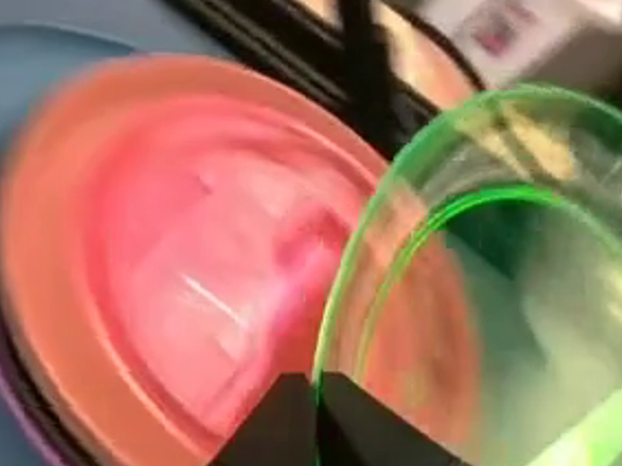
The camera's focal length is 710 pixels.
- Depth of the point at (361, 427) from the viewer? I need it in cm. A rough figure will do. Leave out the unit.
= 8
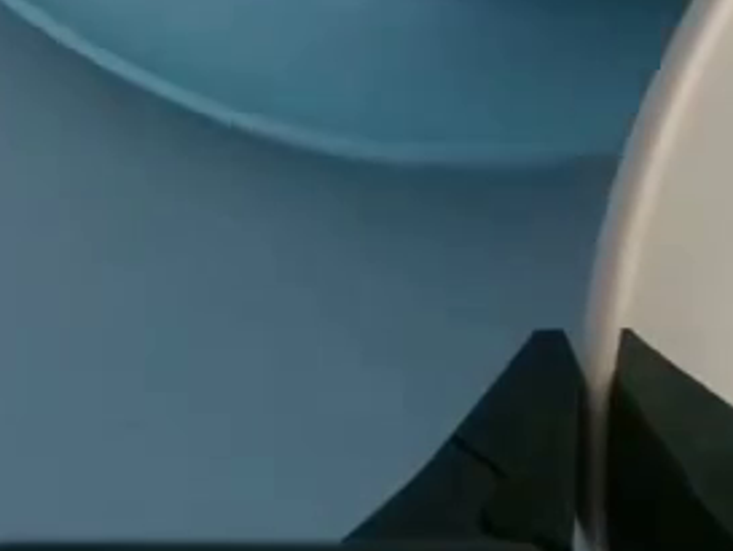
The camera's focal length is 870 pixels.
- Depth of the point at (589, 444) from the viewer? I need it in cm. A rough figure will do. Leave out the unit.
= 9
